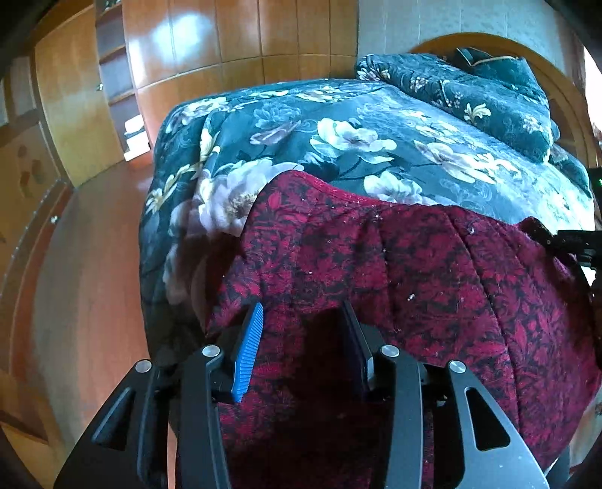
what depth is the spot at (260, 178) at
Its depth is about 30.8 centimeters.
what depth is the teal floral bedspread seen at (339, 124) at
Its depth is about 44.6 centimeters.
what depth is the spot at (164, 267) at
Its depth is about 21.9 centimeters.
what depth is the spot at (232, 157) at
Its depth is about 35.4 centimeters.
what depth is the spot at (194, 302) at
Its depth is about 18.5 centimeters.
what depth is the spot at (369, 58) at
Its depth is about 94.1 centimeters.
